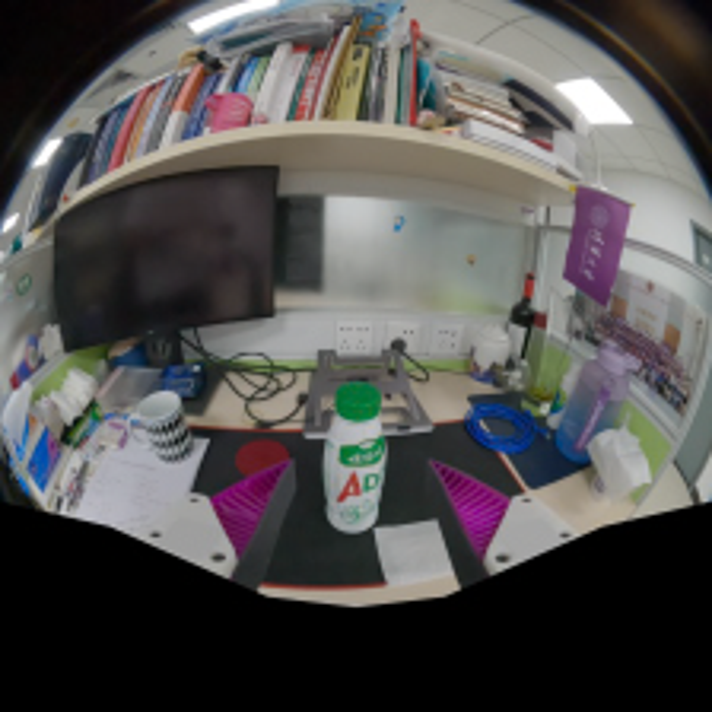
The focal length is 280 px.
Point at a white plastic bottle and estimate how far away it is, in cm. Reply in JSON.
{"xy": [354, 452], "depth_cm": 22.8}
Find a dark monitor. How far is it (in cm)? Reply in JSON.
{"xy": [160, 255], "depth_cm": 41.0}
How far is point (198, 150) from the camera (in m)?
0.274
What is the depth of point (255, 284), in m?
0.526
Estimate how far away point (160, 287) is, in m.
0.435
